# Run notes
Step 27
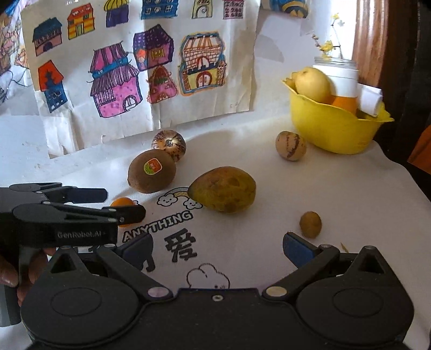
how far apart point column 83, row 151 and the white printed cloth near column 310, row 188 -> Estimated: 365 millimetres.
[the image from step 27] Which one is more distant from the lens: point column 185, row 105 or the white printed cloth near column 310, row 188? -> The more distant is point column 185, row 105.
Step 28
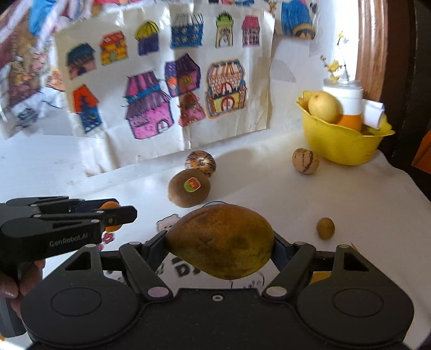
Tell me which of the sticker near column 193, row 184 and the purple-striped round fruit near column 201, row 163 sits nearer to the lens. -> The sticker is in front.
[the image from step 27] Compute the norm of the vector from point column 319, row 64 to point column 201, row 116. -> roughly 226 millimetres
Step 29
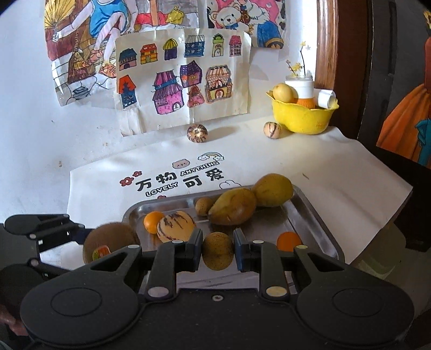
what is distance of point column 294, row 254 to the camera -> About 88 millimetres from the camera.
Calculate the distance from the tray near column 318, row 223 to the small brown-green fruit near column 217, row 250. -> Estimated: 227 millimetres.
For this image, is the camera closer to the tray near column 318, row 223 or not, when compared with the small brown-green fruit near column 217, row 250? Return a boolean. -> false
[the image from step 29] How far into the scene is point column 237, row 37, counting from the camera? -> Roughly 431 millimetres.
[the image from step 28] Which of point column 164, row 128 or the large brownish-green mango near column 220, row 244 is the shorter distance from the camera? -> Going with the large brownish-green mango near column 220, row 244.
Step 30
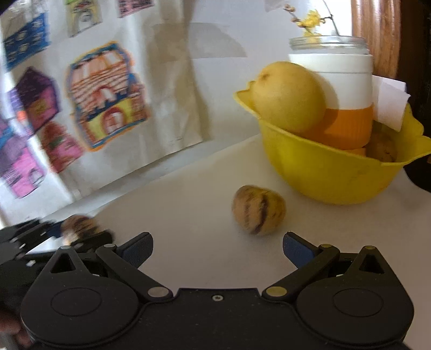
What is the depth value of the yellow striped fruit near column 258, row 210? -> It's 163 millimetres away.
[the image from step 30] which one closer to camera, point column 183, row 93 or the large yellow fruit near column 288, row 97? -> The large yellow fruit near column 288, row 97 sits closer.
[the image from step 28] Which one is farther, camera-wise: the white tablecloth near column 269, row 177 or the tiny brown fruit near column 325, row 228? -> The white tablecloth, by depth.
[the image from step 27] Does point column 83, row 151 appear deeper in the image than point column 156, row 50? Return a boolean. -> true
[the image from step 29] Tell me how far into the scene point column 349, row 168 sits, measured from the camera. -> About 400 millimetres.
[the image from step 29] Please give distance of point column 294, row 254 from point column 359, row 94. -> 785 millimetres
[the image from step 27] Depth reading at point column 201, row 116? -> The camera is 342 millimetres from point column 201, row 116.
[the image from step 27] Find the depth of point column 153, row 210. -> Roughly 241 millimetres.
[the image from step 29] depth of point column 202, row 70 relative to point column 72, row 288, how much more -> My estimate is 413 millimetres.
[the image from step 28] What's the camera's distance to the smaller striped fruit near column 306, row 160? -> 319 millimetres.
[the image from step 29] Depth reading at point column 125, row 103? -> 429 millimetres from the camera.
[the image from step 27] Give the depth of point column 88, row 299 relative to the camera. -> About 44 millimetres from the camera.
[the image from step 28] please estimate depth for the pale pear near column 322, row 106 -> Roughly 278 millimetres from the viewpoint.
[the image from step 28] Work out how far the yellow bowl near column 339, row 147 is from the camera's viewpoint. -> Somewhere near 308 millimetres.
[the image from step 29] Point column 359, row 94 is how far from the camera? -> 562 millimetres or so.
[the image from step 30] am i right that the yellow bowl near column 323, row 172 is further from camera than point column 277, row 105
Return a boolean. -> true
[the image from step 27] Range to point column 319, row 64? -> 253 millimetres.
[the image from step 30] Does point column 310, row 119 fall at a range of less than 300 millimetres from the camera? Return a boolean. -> true
